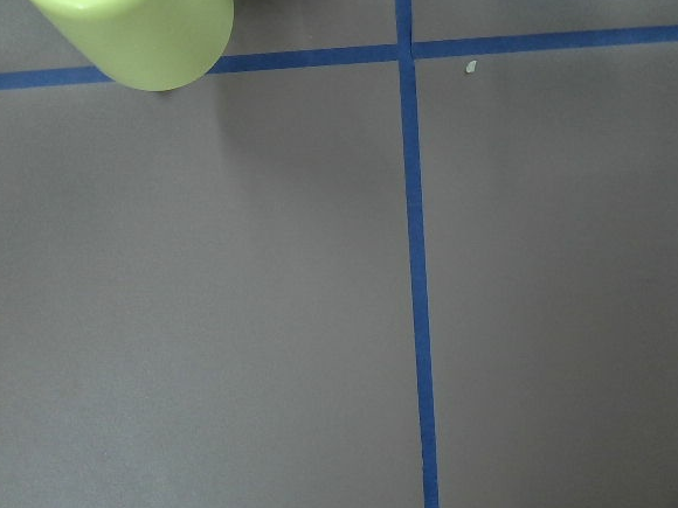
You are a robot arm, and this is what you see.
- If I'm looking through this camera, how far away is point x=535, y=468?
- around 36.4 cm
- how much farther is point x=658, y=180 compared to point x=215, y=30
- around 10.4 cm
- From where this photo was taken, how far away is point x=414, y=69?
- around 33.5 cm
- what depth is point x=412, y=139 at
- around 34.0 cm
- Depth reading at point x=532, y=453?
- around 36.3 cm
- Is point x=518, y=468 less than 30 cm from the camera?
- no
